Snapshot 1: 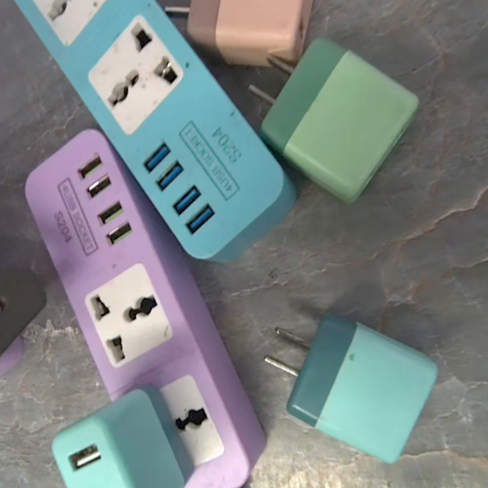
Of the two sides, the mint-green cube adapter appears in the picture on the right.
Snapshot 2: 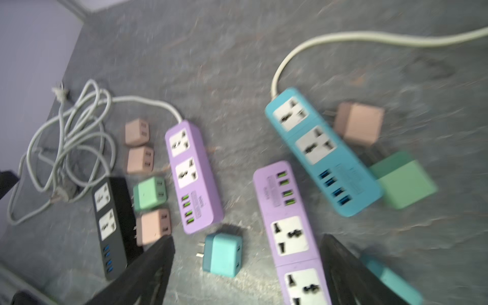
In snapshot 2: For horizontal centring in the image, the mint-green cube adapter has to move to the right.
